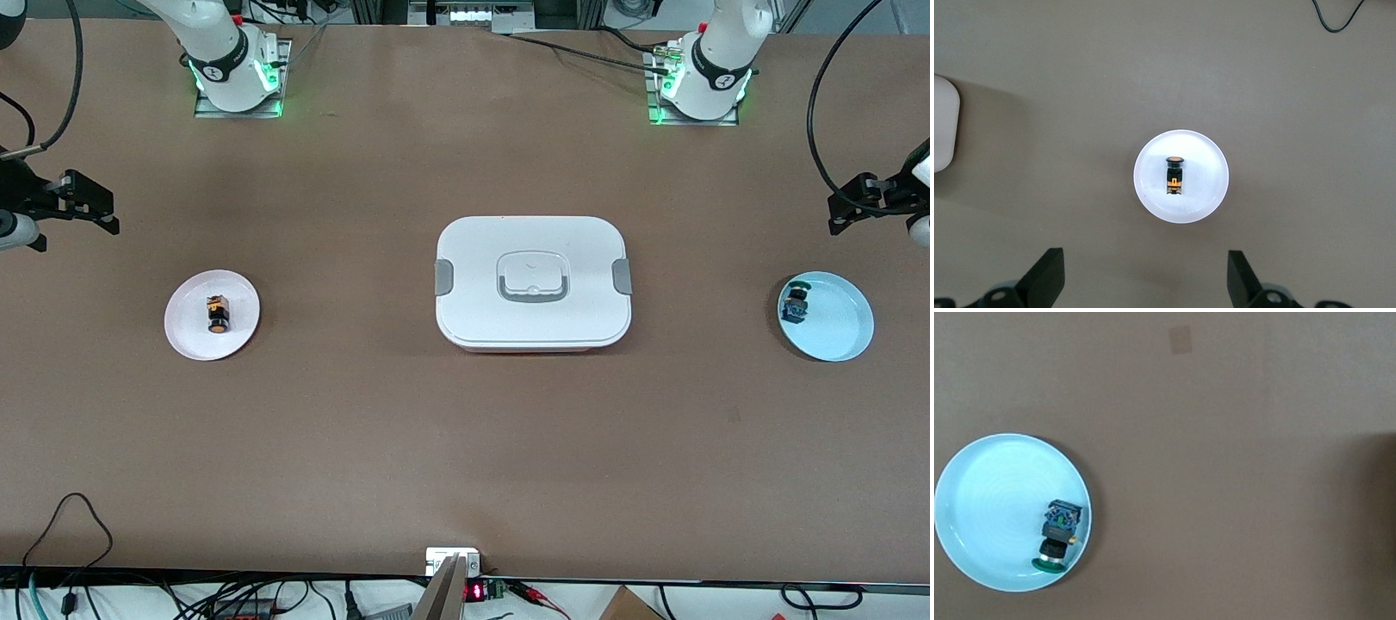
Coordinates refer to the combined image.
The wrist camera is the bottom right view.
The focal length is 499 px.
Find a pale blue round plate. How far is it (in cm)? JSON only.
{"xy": [982, 512], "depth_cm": 58.7}
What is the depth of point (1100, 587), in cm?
59.0
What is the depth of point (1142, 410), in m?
0.566
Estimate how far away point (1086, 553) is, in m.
0.587
